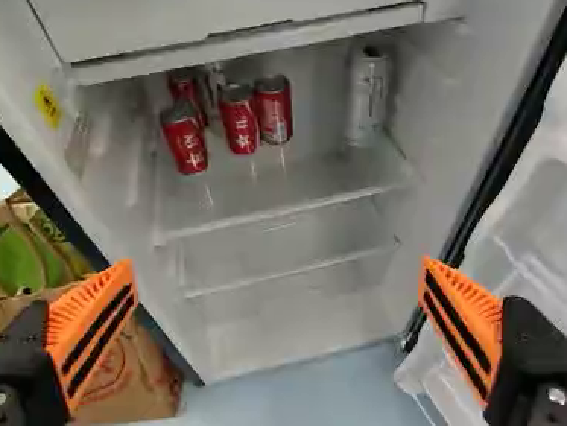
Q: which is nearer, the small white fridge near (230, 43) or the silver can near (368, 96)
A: small white fridge
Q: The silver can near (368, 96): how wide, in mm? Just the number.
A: 53
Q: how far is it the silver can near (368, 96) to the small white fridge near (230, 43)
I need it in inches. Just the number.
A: 9.8
